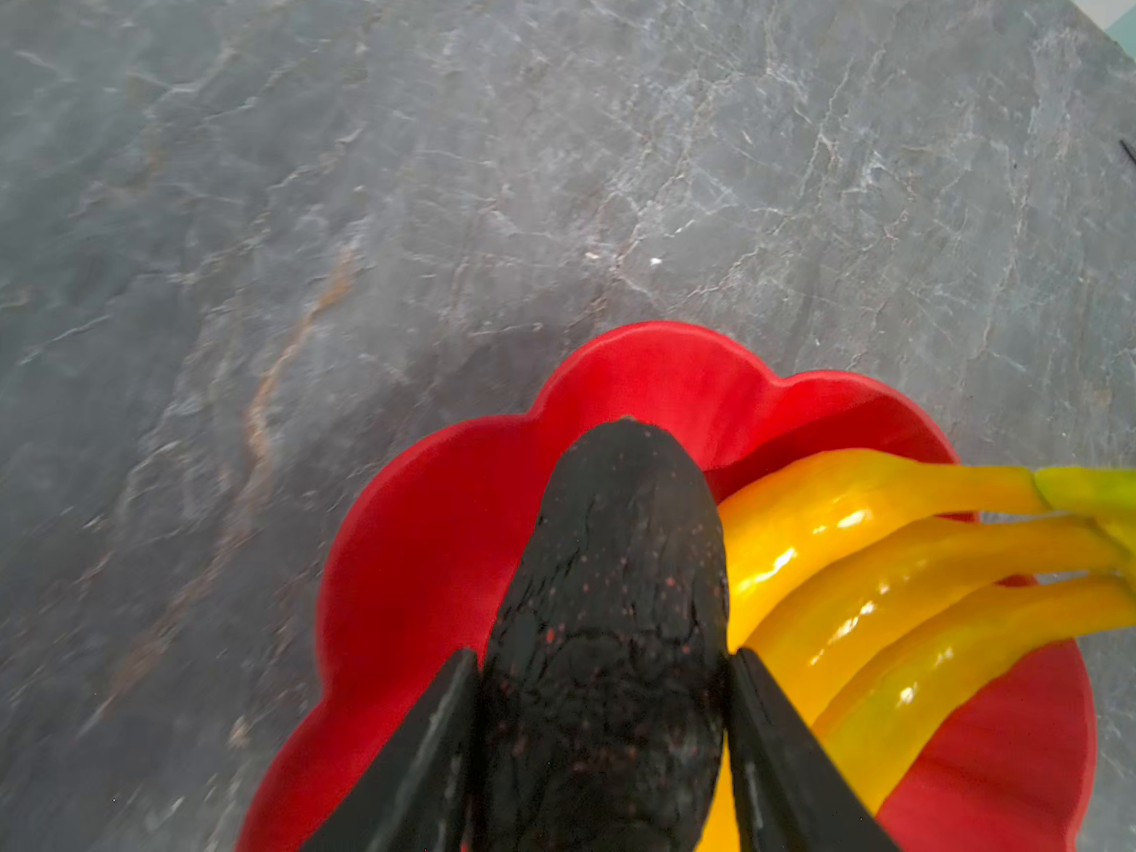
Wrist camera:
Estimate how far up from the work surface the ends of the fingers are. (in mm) 98 mm
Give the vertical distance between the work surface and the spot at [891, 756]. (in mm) 44 mm
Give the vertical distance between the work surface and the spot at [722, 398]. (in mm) 38 mm
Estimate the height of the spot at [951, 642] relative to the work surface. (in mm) 56 mm
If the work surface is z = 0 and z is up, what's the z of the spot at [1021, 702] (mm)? 42 mm
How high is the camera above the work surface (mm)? 199 mm
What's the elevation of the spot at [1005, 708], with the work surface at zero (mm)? 38 mm
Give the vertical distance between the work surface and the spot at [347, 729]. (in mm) 43 mm
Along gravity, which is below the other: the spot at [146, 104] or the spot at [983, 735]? the spot at [146, 104]
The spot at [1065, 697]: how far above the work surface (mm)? 50 mm
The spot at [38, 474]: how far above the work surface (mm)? 0 mm
